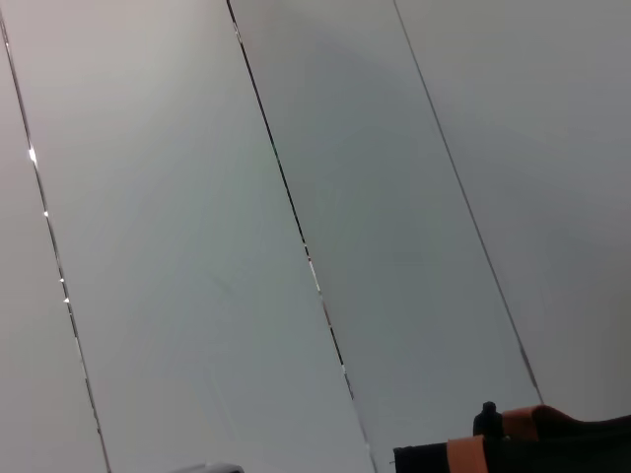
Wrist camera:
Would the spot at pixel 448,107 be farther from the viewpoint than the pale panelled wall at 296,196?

No

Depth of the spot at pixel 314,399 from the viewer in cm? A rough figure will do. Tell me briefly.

Roughly 97 cm.

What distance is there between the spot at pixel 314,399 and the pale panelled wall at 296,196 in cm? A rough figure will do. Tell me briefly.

It comes to 34 cm.

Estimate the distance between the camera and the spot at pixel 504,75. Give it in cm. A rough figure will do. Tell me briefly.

I'd say 66 cm.

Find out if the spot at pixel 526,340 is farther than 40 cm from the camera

Yes

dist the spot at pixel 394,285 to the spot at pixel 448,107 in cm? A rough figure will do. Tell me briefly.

Roughly 26 cm in a straight line.

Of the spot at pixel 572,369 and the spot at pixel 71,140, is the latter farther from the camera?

Yes

